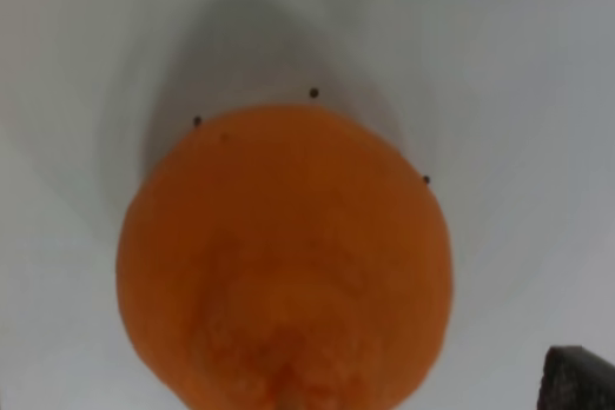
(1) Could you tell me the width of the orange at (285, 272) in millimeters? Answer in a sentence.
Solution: The breadth of the orange at (285, 272) is about 79 mm.
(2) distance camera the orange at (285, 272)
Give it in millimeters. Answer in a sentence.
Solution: The orange at (285, 272) appears at a camera distance of 144 mm.
